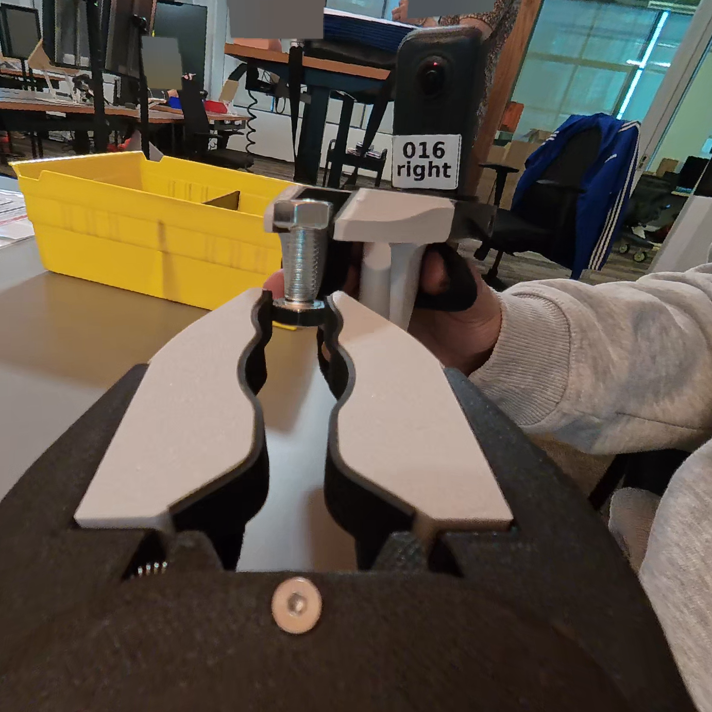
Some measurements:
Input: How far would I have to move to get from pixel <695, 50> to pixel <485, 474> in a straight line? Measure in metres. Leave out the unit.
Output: 4.67
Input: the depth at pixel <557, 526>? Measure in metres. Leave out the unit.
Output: 0.07
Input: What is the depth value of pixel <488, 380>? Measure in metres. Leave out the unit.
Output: 0.27
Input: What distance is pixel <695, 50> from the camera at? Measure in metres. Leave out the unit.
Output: 3.27
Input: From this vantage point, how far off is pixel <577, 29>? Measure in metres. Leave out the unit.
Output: 5.01
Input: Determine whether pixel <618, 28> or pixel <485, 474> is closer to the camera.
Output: pixel <485, 474>
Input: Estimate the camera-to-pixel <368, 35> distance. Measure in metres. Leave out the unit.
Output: 1.37
